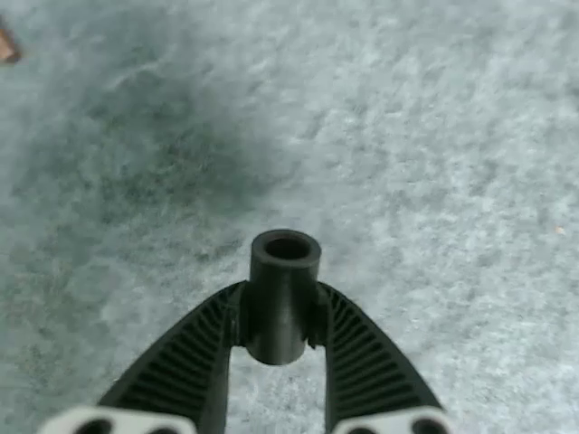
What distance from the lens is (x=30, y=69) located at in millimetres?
177

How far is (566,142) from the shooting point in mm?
169

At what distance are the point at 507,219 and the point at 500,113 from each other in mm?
44

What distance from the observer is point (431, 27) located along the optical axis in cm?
17.0

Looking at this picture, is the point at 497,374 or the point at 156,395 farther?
the point at 497,374

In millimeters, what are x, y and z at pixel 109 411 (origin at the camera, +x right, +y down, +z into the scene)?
(-33, 34, 71)

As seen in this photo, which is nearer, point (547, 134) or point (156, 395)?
point (156, 395)

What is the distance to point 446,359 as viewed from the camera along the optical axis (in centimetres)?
17.2

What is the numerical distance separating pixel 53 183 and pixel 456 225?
0.173m

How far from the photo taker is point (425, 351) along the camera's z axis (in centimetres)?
17.3

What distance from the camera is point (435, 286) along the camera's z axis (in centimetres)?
17.2

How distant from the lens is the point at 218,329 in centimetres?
10.2

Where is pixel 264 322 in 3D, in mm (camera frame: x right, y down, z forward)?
(-10, 29, 114)

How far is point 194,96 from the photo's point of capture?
0.174 m

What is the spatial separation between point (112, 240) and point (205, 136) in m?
0.060

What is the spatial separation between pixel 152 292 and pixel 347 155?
102mm
